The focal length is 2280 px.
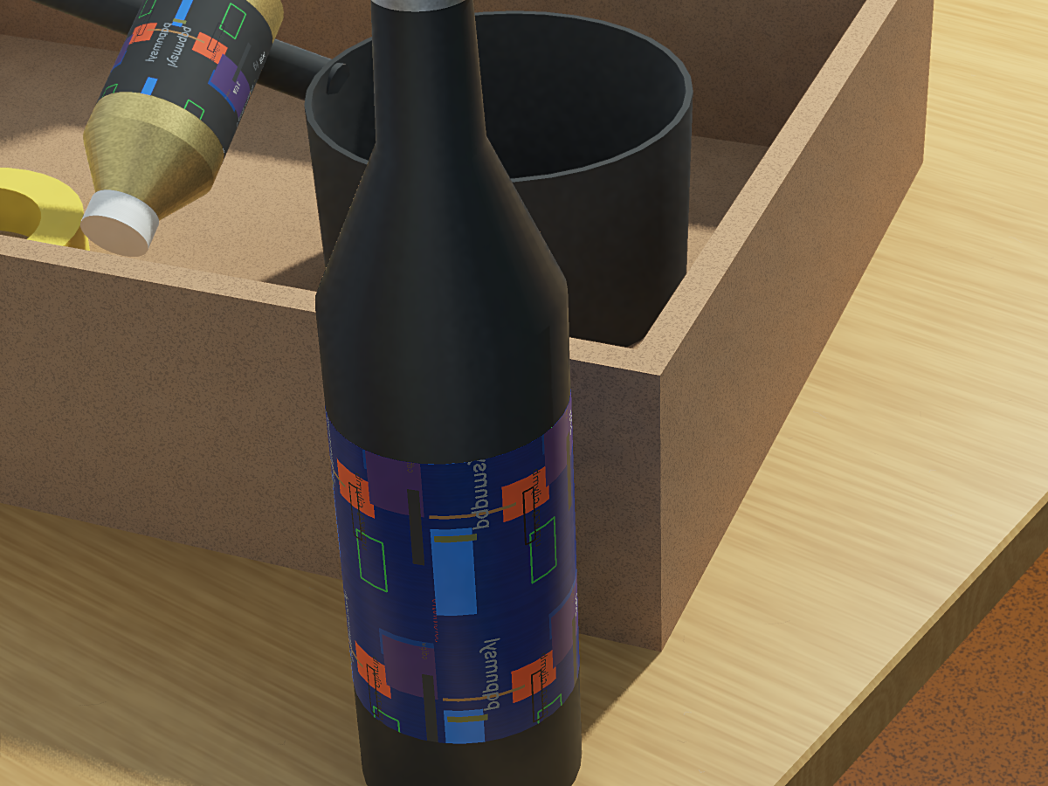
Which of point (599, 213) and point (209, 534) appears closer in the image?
point (209, 534)

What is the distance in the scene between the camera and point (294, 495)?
859 mm

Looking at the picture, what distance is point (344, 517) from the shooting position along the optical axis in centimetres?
70.9

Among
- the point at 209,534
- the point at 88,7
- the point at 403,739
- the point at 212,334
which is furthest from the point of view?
the point at 88,7

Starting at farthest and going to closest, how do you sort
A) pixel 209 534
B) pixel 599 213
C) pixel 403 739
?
pixel 599 213 → pixel 209 534 → pixel 403 739

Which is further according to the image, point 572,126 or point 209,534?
point 572,126

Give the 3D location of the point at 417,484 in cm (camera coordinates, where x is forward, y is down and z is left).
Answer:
(67.9, 2.7, 3.2)

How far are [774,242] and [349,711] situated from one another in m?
0.243

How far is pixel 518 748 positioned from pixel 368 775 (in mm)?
61

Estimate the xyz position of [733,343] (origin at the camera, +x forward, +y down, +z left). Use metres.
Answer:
(0.848, -0.018, -0.078)

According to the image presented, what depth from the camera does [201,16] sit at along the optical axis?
97.4 centimetres

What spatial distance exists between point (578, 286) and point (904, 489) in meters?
0.163

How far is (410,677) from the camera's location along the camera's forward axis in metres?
0.723

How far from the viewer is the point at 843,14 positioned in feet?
3.599

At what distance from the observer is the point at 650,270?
0.988 m

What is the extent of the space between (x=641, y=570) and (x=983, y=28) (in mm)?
566

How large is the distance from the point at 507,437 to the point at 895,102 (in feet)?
1.435

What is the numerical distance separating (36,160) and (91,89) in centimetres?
8.3

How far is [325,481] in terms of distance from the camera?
2.785 ft

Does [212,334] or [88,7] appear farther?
[88,7]

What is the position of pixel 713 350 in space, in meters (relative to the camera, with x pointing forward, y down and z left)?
(0.823, -0.015, -0.068)

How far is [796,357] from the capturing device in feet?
3.121

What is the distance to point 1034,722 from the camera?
6.859 feet
